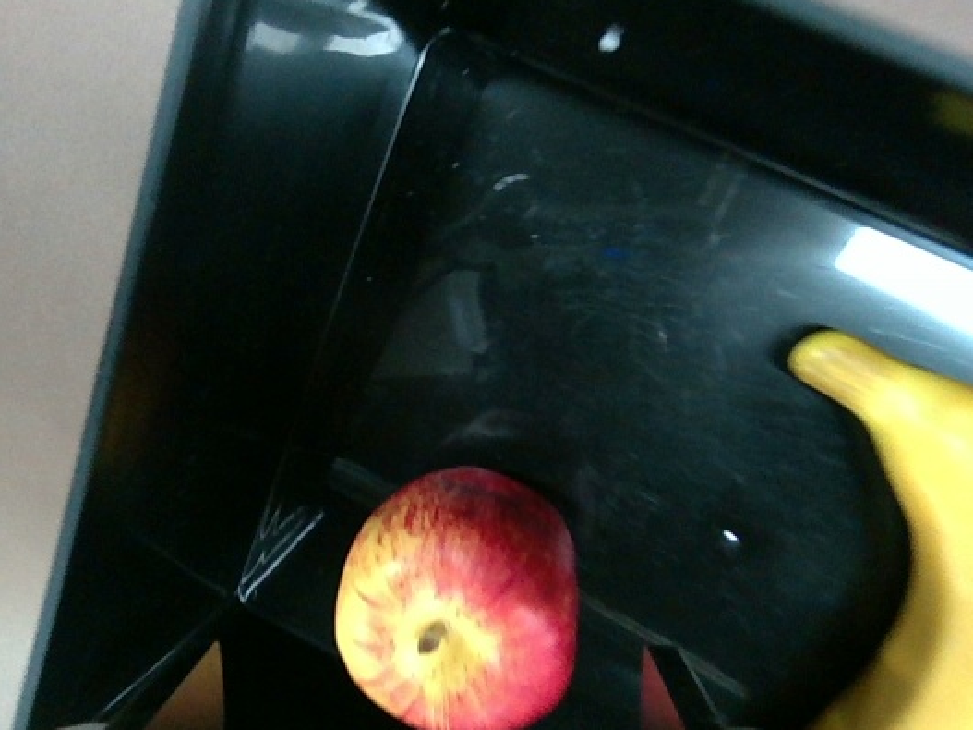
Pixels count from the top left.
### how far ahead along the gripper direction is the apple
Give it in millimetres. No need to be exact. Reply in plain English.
Around 21 mm to go.

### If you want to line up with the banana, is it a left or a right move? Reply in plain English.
Confirmed: right.

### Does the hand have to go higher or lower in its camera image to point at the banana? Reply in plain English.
The gripper should go down.

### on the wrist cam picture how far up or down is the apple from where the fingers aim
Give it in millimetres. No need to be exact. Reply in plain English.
About 11 mm up.

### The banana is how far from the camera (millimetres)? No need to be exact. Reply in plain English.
That's 189 mm.

